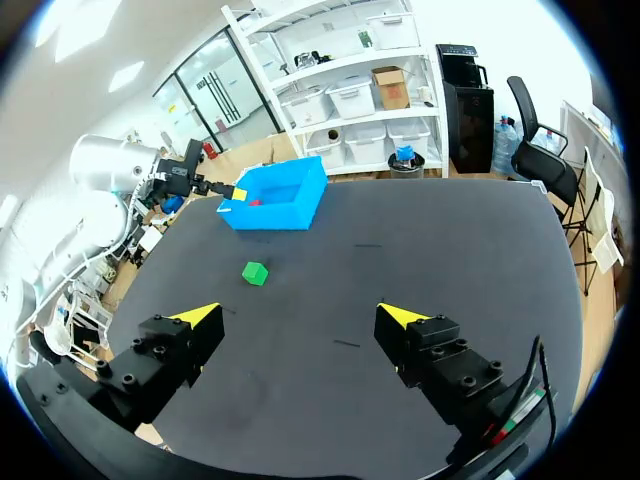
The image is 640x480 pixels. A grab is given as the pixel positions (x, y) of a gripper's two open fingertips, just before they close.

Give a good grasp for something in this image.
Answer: [[242, 283], [274, 271]]

